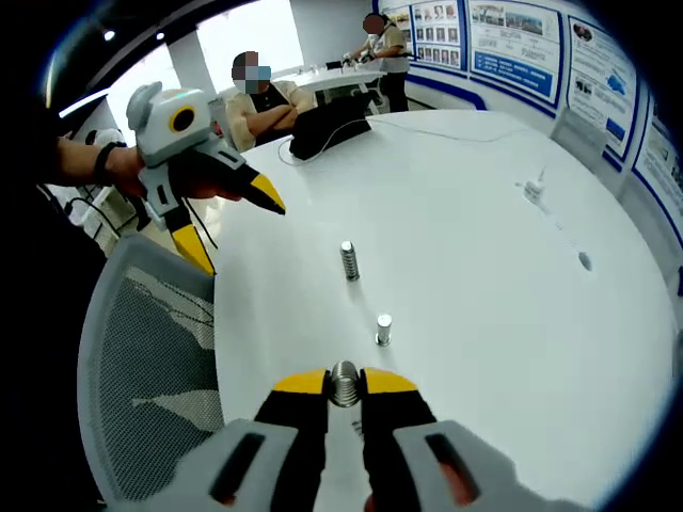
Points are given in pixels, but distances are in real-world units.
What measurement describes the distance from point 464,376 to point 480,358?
2.6cm

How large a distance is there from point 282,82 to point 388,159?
940 millimetres

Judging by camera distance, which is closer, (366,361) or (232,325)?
(366,361)

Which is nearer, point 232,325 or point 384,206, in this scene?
point 232,325

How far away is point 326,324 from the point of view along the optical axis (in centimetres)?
24.3

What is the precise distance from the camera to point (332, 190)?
1.263ft

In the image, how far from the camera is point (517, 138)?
1.611ft

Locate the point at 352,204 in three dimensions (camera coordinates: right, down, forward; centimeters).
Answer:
(1.1, -9.7, 35.5)

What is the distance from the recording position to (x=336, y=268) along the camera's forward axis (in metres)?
0.285

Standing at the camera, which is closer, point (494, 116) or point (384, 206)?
point (384, 206)

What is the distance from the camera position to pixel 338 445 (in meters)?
0.164

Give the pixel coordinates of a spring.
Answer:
[343,379]

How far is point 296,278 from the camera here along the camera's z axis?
0.932 ft

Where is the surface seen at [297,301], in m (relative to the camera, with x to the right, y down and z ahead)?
(-0.059, 0.045, 0.265)

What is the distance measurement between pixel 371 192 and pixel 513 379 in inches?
13.62

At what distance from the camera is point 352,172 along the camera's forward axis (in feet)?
1.355

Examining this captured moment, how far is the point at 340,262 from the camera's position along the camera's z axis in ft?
0.950

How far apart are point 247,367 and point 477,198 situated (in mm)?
428
